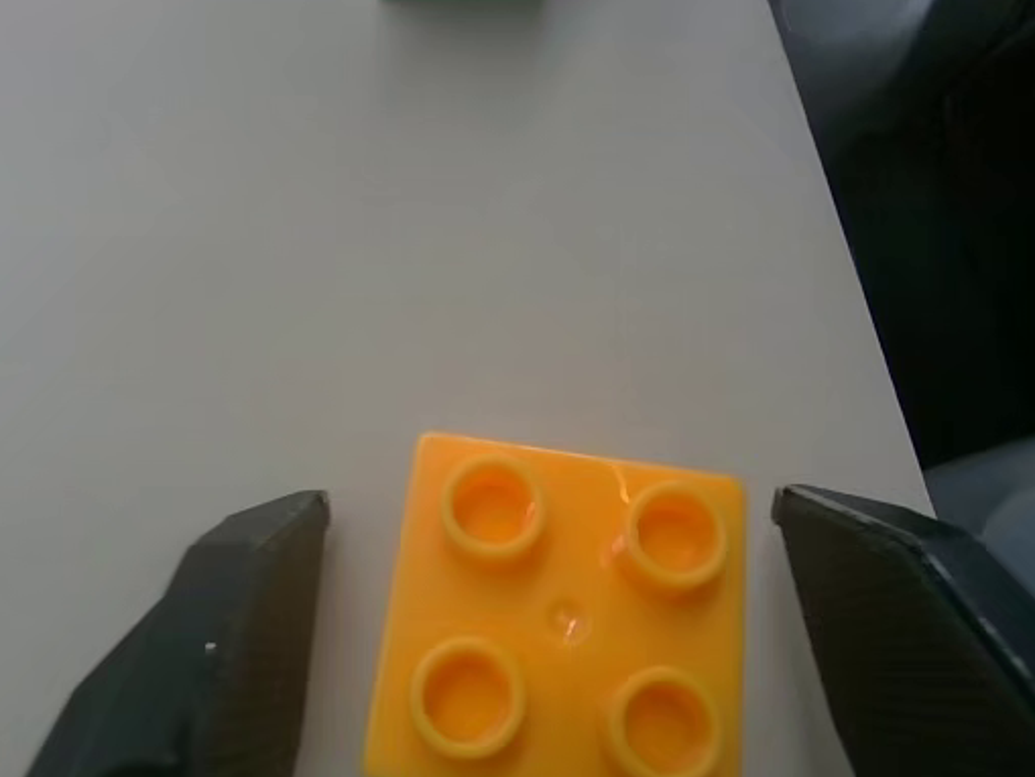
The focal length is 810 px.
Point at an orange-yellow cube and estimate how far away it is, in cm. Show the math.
Pixel: (562, 651)
Opposite edges: (389, 608), (741, 659)
Size in the image = √((741 − 389)² + (659 − 608)²) = 356 px
True size ≈ 3.5 cm
Distance = focal length × true size ÷ size in the image = 810 × 3.5 ÷ 356 = 8.0 cm
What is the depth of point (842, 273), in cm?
12.5
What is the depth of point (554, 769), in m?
0.077
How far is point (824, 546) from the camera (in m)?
0.091
